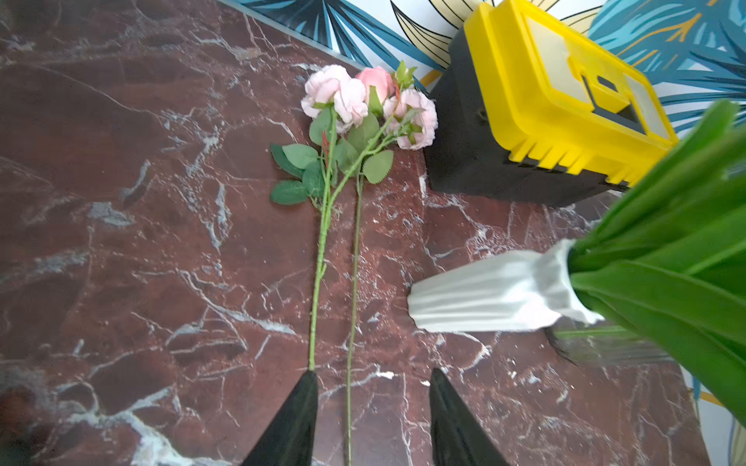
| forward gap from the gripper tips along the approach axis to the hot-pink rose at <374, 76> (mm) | 339 |
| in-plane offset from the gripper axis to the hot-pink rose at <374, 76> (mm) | right 3; up 104 |
